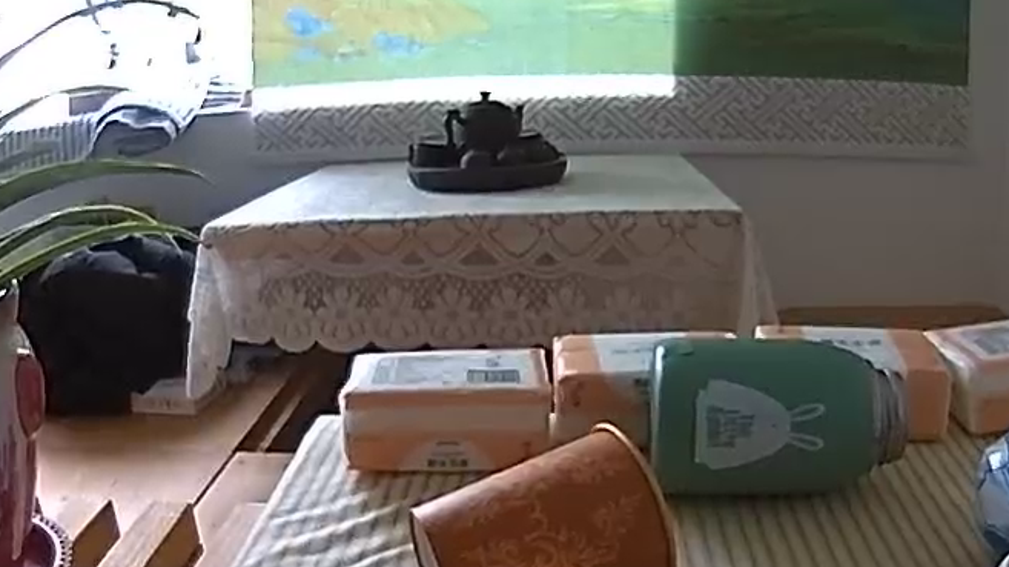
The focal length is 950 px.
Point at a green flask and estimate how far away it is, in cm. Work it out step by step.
Position in the image: (741, 414)
Endpoints: (777, 338), (777, 494)
Apparent size = 494 - 338 = 156 px
Physical size ~ 7.5 cm
Depth = focal length * physical size / apparent size = 950 * 7.5 / 156 = 45.7 cm
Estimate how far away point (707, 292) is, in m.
1.196
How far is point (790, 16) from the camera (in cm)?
178.5
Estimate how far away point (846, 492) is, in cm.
46.8
